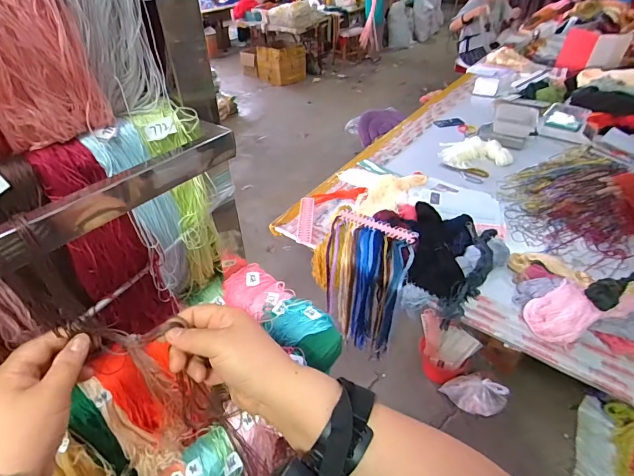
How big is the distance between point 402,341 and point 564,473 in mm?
691

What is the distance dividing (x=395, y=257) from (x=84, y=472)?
3.350 feet

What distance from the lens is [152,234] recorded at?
1.330 ft

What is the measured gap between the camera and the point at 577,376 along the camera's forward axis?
40.79 inches

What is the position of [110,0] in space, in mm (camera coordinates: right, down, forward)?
(-185, -212, 309)

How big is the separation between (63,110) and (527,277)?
1.300 m

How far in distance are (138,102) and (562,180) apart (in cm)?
184.2

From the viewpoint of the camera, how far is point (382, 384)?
1.606 m

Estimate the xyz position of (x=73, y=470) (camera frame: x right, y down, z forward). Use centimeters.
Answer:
(-30.3, 28.8, 43.9)

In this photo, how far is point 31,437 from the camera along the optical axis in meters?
0.253

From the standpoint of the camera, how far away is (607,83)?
7.168 feet

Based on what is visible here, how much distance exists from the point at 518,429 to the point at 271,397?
1525mm

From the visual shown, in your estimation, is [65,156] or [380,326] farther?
[380,326]

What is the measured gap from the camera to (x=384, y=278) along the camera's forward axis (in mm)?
1252

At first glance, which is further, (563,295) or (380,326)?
(380,326)

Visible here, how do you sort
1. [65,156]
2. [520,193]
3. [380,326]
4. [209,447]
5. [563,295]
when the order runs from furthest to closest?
[520,193] > [380,326] > [563,295] > [209,447] > [65,156]

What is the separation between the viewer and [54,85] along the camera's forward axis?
29.4 cm

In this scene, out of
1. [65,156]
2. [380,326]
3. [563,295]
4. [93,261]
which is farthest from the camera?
[380,326]

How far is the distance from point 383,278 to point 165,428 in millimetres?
855

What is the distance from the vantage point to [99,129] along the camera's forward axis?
34.9 cm

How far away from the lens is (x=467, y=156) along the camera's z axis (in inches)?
74.23

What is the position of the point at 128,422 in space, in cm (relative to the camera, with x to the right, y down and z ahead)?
(-25.9, 25.2, 48.7)

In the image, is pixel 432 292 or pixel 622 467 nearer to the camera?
pixel 432 292
